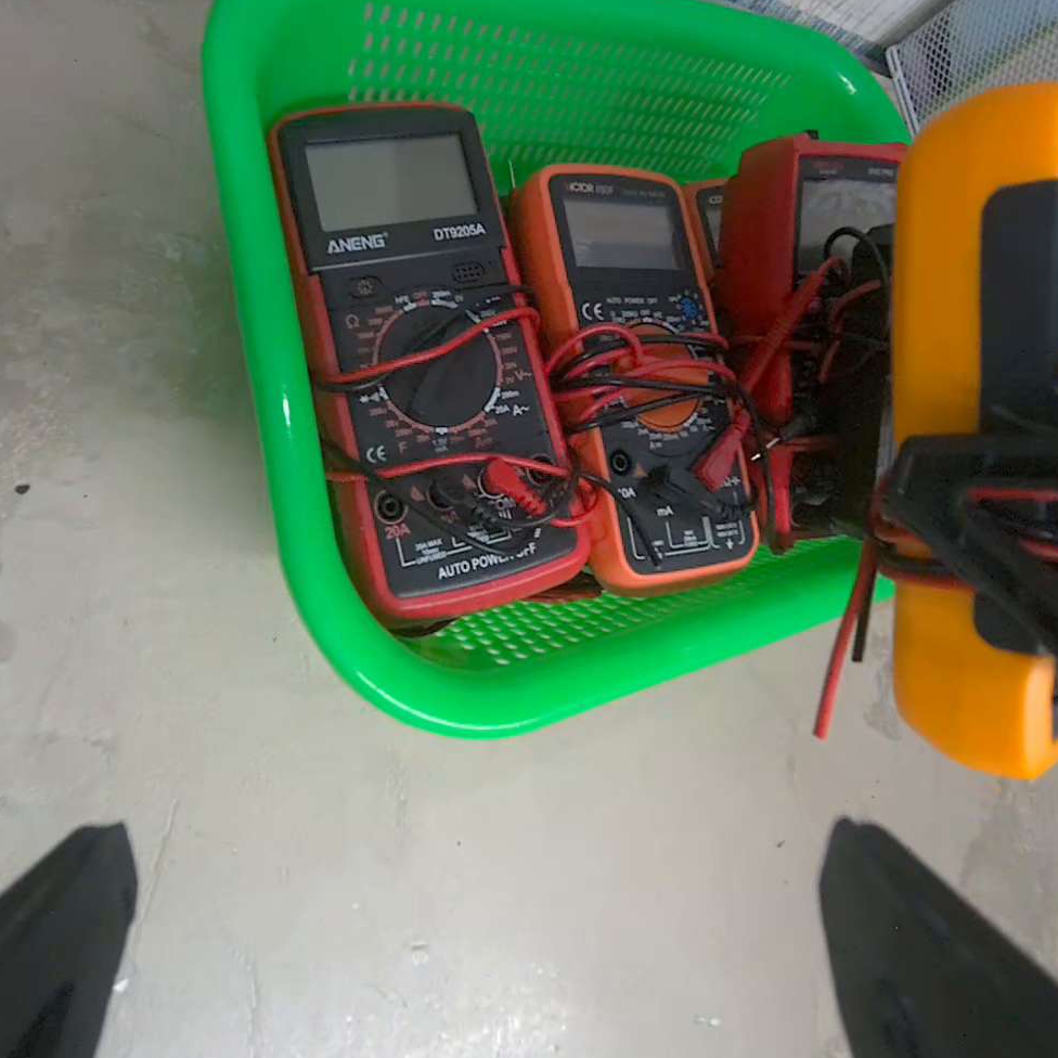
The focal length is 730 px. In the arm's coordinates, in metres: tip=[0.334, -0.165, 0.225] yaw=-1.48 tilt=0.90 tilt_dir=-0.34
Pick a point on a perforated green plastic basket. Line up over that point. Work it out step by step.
Perforated green plastic basket: at (598, 72)
Where the gripper would land: (222, 762)
Gap right in the picture ≈ 0.125 m
Gap up in the picture ≈ 0.280 m
Picture right, in the arm's axes = (cos(yaw), sin(yaw)) = (cos(-1.48), sin(-1.48)) = (0.091, -0.996)
Picture up, in the arm's axes = (-sin(yaw), cos(yaw)) = (0.996, 0.091)
Move = gap right × picture right + gap up × picture up = 0.125 × (0.091, -0.996) + 0.280 × (0.996, 0.091) = (0.290, -0.099) m
Goal = tip + move = (0.334, -0.165) + (0.290, -0.099) = (0.624, -0.264) m
Length of the move = √(0.290² + (-0.099)²) = 0.306 m
Lined up before moving (within 0.02 m)? 0.306 ≥ 0.02, so no
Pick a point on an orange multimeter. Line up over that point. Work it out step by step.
Orange multimeter: at (635, 370)
Where the gripper would land: (222, 762)
Gap right in the picture ≈ 0.126 m
Gap up in the picture ≈ 0.135 m
Picture right, in the arm's axes = (cos(yaw), sin(yaw)) = (cos(-1.48), sin(-1.48)) = (0.091, -0.996)
Picture up, in the arm's axes = (-sin(yaw), cos(yaw)) = (0.996, 0.091)
Move = gap right × picture right + gap up × picture up = 0.126 × (0.091, -0.996) + 0.135 × (0.996, 0.091) = (0.146, -0.113) m
Goal = tip + move = (0.334, -0.165) + (0.146, -0.113) = (0.480, -0.278) m
Length of the move = √(0.146² + (-0.113)²) = 0.185 m
Lined up before moving (within 0.02 m)? 0.185 ≥ 0.02, so no
